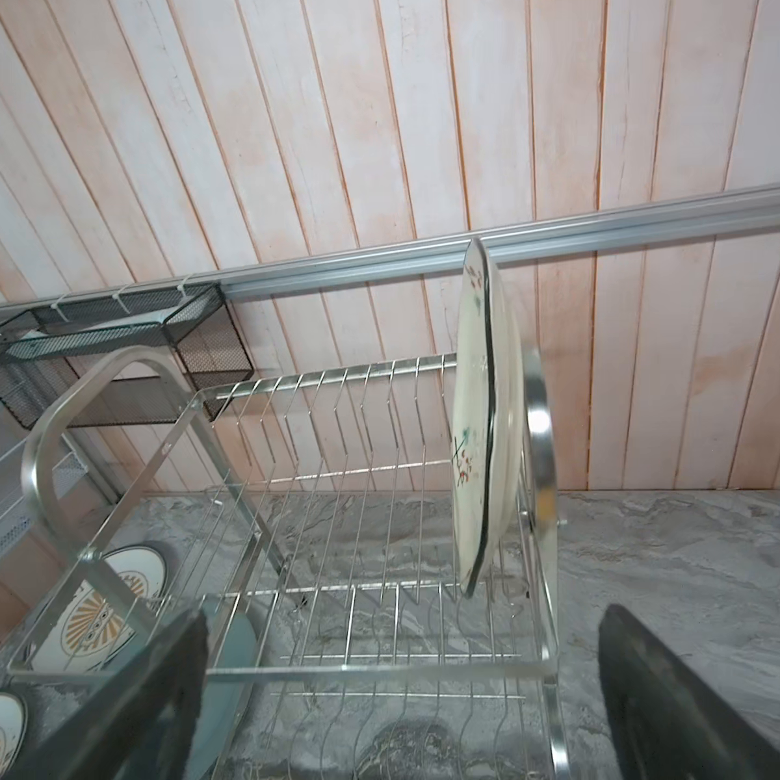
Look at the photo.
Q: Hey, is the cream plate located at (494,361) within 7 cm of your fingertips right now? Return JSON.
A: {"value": false}
